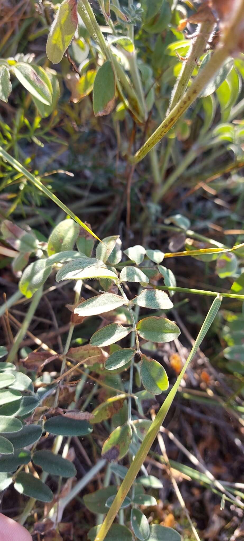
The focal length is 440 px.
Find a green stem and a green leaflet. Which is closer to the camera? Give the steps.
Green stem: at (192, 60), depth ≈ 15.5 cm
Green leaflet: at (104, 89), depth ≈ 18.7 cm
Compare the depths: 15.5 < 18.7
Answer: green stem
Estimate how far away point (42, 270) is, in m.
0.19
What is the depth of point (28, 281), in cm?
19.6
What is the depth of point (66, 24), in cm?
17.1
